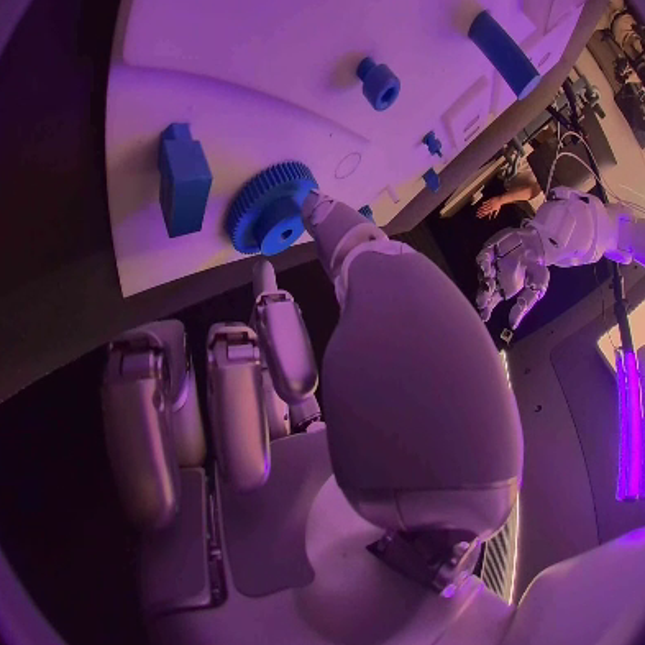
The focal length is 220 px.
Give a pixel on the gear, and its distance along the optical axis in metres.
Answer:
[274, 207], 0.115 metres

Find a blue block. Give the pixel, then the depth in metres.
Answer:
(184, 176), 0.053 metres

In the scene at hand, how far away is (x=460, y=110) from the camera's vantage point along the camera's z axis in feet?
0.46

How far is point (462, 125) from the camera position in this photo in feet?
0.54

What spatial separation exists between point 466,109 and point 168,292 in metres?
0.29

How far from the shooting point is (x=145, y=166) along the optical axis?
60 millimetres

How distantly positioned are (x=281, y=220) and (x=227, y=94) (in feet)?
0.20

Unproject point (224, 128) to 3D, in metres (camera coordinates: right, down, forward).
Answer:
(-0.040, -0.062, 0.070)

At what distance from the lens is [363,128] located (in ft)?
0.38

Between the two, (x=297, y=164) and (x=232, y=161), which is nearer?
(x=232, y=161)

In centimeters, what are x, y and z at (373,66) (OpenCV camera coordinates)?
(2.0, -8.0, 6.2)

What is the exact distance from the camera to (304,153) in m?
0.11

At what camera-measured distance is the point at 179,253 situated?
0.12m

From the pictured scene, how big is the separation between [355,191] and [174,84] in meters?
0.17

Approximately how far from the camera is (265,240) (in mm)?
123

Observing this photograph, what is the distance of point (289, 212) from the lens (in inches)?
4.64

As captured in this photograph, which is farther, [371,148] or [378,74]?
[371,148]

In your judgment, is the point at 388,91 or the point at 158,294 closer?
the point at 388,91

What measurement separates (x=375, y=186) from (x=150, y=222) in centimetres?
20.2
